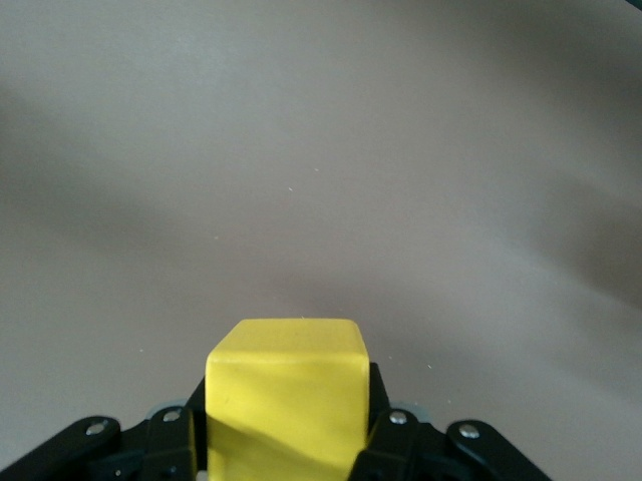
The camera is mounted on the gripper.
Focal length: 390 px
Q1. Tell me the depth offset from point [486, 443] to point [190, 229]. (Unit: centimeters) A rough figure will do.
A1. 31

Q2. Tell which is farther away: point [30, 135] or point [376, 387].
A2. point [30, 135]

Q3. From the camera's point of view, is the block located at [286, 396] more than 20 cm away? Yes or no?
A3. no

